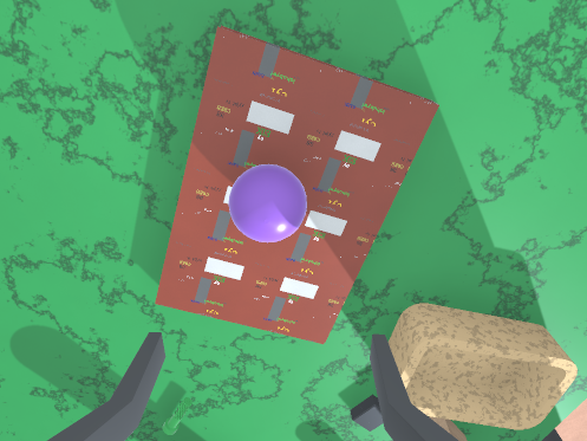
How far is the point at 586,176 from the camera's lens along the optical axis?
261mm

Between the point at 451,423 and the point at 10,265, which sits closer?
the point at 10,265

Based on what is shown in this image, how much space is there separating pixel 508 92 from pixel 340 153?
102 millimetres

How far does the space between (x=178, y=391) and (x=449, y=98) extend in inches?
11.84

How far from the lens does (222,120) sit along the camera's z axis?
0.741ft

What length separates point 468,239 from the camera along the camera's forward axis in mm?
280

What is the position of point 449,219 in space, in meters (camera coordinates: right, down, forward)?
(0.103, -0.001, 0.273)

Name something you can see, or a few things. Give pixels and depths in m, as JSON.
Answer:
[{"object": "tray", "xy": [480, 375], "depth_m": 0.335}, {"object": "block", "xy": [367, 413], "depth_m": 0.341}, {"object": "ball", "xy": [267, 203], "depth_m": 0.205}, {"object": "book", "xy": [334, 163], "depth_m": 0.239}, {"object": "bolt", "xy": [176, 417], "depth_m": 0.342}]

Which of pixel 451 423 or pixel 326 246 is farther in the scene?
pixel 451 423

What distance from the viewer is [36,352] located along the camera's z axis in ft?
1.05

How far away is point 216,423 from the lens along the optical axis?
14.21 inches

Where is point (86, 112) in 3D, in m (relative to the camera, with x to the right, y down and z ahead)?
(-0.119, -0.062, 0.237)

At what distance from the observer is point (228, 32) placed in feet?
0.68

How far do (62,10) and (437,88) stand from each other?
0.21 m

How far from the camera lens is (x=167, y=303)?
0.926 feet

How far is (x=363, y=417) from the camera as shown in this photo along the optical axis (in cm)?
34.4

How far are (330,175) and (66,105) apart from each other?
0.16 m

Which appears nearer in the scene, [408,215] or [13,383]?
[408,215]
